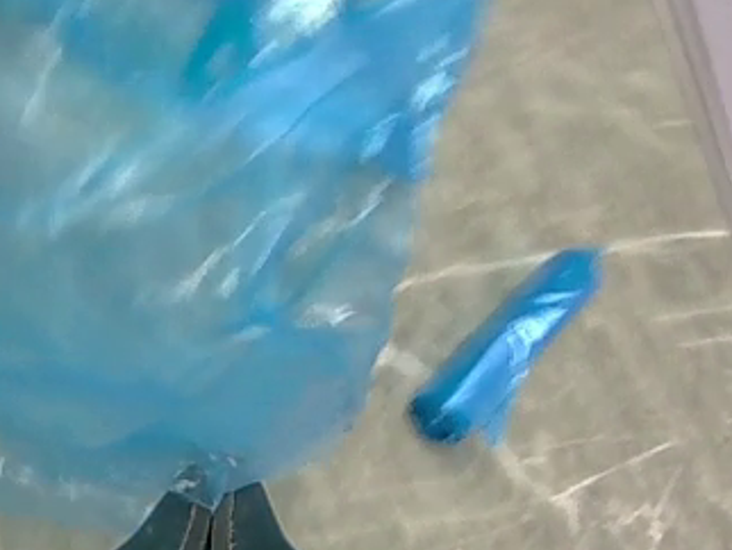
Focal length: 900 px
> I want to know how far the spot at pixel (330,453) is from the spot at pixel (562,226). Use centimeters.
Approximately 18.4 centimeters
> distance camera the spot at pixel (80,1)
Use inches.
Approximately 13.2 inches
